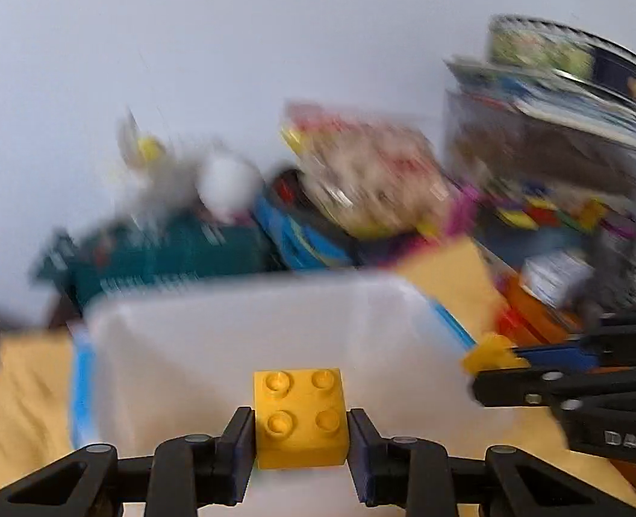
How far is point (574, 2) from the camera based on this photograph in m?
0.58

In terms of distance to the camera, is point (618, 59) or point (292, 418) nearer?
point (292, 418)

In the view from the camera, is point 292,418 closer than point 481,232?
Yes

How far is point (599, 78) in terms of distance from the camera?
456 millimetres

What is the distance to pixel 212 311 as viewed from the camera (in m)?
0.34

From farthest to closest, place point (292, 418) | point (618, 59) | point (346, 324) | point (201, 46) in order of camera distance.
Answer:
point (201, 46) → point (618, 59) → point (346, 324) → point (292, 418)

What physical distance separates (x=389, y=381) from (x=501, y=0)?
0.59m

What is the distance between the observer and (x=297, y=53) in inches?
23.22

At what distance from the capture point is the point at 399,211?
58.9 cm

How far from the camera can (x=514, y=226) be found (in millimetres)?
581

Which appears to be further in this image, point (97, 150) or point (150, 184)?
point (97, 150)

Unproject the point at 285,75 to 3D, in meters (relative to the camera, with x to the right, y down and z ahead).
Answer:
(-0.043, -0.261, 0.602)

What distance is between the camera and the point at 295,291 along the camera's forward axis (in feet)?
1.17

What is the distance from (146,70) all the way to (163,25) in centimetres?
6.9

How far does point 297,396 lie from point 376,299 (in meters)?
0.25

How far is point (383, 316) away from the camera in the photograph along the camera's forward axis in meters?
0.38

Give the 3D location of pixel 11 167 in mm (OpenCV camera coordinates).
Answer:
(-468, -159, 574)

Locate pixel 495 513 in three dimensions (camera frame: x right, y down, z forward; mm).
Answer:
(37, 50, 76)

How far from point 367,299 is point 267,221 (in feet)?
0.75

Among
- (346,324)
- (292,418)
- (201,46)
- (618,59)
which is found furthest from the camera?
(201,46)

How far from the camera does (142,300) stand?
1.027 ft

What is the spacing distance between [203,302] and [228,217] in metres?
0.26

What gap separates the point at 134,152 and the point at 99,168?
199mm
